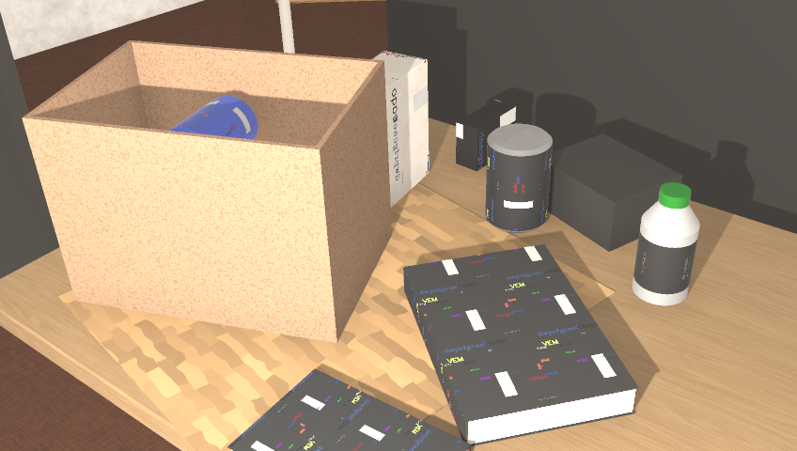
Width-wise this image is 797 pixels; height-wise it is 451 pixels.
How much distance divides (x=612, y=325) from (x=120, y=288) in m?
0.51

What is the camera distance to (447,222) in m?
1.07

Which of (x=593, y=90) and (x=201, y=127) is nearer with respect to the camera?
(x=201, y=127)

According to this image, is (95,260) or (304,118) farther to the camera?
(304,118)

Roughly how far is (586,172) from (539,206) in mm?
69

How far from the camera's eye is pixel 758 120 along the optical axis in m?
1.12

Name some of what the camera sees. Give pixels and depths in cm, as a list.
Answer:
- book (515,345): 83.2 cm

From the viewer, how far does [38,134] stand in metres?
0.85

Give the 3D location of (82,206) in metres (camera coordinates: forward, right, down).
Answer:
(0.885, -0.315, -0.019)

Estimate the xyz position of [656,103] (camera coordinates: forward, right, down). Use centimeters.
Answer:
(119.8, 34.8, -16.4)

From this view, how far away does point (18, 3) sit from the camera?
11.703 ft

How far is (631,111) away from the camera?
4.027 feet

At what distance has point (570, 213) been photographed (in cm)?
104.7

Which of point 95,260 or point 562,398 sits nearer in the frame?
point 562,398

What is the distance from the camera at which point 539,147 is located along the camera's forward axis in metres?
0.99

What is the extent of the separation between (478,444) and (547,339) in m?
0.13

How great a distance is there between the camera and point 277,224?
2.718 ft

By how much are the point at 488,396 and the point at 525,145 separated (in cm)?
33.0
